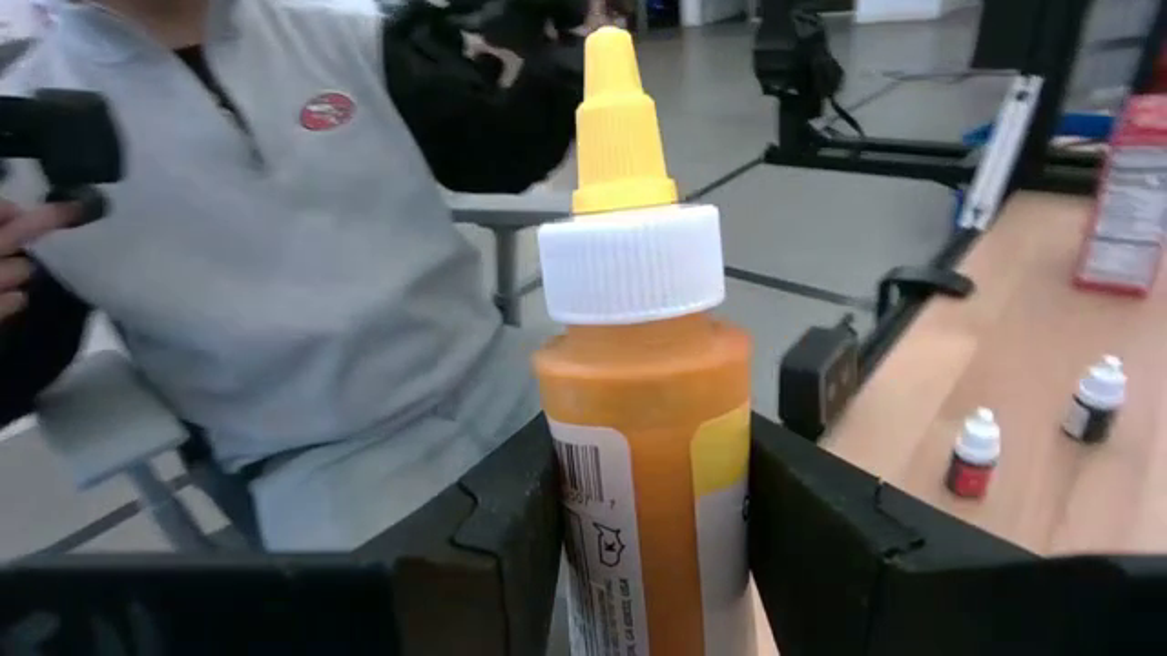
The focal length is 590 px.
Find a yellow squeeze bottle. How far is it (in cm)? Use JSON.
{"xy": [642, 372], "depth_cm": 7.8}
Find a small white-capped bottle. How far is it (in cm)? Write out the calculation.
Position in the image: (1100, 394)
Opposite edges: (1078, 439), (1118, 358)
Apparent span = √((1118 - 1078)² + (439 - 358)²) = 90 px
True span ≈ 4.8 cm
Distance = focal length × true span / apparent span = 590 × 4.8 / 90 = 31.5 cm
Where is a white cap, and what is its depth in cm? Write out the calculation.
Position in the image: (633, 270)
Opposite edges: (544, 276), (721, 256)
Apparent span = √((721 - 544)² + (276 - 256)²) = 178 px
True span ≈ 2.5 cm
Distance = focal length × true span / apparent span = 590 × 2.5 / 178 = 8.3 cm
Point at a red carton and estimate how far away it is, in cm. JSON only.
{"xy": [1120, 256], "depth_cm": 40.4}
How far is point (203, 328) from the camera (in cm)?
54.2
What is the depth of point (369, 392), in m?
0.647
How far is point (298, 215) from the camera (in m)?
0.567
